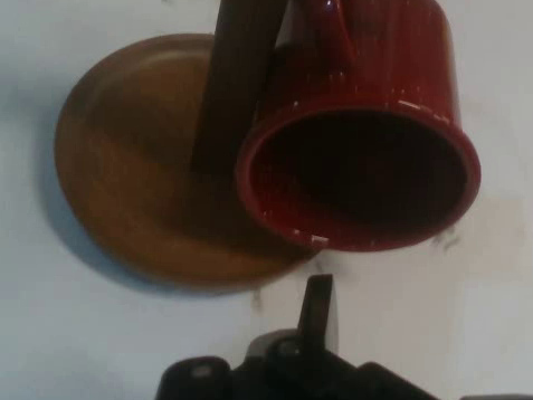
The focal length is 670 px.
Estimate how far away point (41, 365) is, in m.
0.281
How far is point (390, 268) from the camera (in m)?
0.357
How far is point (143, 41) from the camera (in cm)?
35.1
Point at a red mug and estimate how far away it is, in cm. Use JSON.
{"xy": [359, 160], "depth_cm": 33.3}
